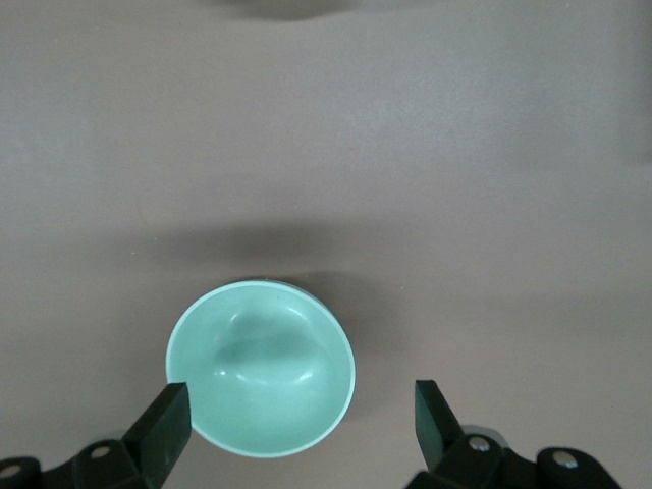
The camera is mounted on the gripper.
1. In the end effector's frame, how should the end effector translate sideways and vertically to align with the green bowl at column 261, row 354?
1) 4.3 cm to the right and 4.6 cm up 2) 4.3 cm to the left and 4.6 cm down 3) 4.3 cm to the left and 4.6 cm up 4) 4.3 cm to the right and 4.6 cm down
2
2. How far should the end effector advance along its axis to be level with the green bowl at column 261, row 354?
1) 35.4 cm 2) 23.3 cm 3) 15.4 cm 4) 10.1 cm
3
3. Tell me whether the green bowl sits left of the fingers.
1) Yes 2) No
1
